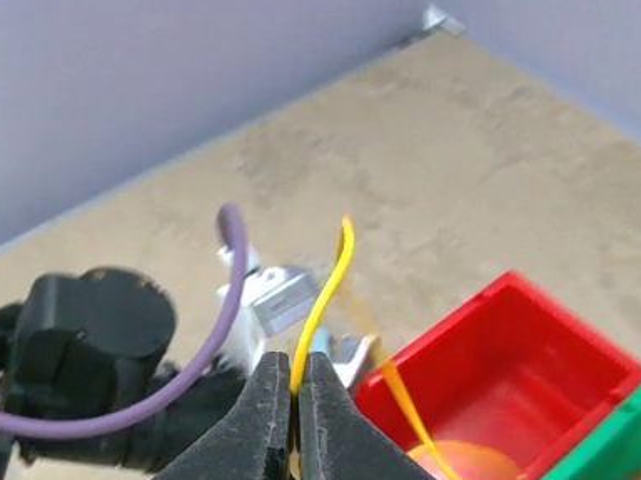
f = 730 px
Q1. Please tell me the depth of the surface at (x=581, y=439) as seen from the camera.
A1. around 43.2 cm

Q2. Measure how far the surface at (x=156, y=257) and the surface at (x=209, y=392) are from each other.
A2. around 29.9 cm

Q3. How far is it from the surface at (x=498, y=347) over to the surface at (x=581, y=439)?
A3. around 12.7 cm

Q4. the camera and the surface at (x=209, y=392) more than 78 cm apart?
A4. nope

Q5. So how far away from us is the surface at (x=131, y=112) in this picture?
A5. around 76.6 cm

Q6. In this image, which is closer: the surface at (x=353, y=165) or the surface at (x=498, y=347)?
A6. the surface at (x=498, y=347)

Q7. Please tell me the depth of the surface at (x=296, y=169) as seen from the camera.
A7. around 74.5 cm

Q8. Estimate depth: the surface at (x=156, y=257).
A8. around 67.9 cm

